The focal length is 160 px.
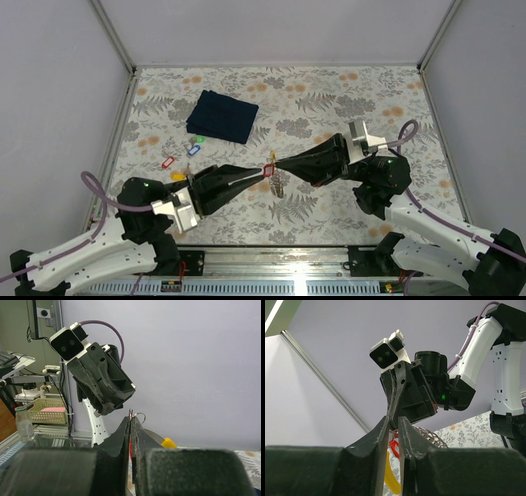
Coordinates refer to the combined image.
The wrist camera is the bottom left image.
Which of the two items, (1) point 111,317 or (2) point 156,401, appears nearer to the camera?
(1) point 111,317

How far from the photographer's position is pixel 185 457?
0.033m

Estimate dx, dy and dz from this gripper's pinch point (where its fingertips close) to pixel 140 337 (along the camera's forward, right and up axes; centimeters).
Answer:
(54.3, 3.6, 29.0)

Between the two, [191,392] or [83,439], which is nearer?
[191,392]

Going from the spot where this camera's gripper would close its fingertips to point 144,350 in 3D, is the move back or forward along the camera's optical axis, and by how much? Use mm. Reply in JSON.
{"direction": "forward", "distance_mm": 561}

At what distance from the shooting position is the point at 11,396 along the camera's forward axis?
4.578ft

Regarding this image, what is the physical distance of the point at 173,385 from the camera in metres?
0.751

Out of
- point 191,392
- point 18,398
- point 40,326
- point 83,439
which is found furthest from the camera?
point 18,398

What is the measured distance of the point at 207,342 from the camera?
67.7 centimetres

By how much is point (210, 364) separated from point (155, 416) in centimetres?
35.3

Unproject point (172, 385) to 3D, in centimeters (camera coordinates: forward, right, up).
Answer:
(75.1, 19.2, 6.9)

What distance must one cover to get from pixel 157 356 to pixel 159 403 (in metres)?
0.227

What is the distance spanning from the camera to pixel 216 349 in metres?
0.683

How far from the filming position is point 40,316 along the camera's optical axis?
0.648 m

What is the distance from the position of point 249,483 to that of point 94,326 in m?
0.762

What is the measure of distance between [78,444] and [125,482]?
2.754 ft

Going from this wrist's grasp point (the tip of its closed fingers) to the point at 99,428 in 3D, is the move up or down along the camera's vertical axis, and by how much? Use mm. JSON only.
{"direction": "down", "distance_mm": 76}

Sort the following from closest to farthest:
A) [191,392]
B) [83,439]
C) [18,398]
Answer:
[191,392], [83,439], [18,398]

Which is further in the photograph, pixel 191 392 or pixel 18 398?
pixel 18 398

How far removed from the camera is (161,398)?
2.548ft

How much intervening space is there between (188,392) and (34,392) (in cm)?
116.8

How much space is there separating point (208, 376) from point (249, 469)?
0.418 metres

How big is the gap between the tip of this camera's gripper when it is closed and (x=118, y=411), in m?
0.673

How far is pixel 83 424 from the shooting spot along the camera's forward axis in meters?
0.856

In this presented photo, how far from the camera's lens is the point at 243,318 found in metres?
0.636

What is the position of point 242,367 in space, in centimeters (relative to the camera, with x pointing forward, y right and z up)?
(70.0, 48.8, 14.1)

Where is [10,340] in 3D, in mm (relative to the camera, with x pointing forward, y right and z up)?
(2185, -1689, 825)
